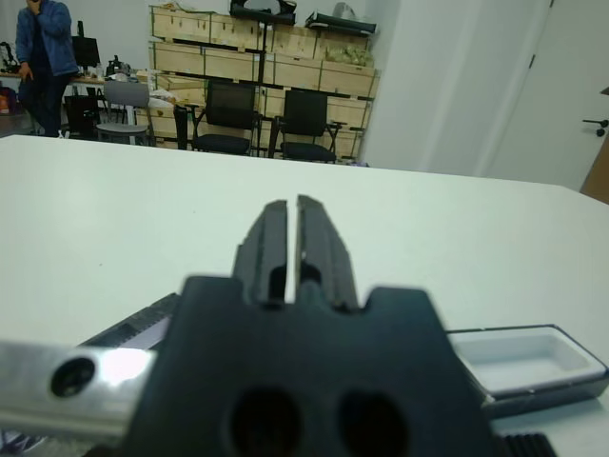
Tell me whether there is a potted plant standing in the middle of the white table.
No, there is no potted plant on the table.
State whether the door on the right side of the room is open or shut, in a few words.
It looks shut.
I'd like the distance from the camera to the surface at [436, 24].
2.10 meters.
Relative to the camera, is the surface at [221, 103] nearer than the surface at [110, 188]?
No.
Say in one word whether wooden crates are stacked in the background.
Yes
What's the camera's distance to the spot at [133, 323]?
0.16 meters.
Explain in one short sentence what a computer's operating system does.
An operating system manages a computer's hardware and lets other programs run on it.
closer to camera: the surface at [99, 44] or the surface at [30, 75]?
The surface at [30, 75].
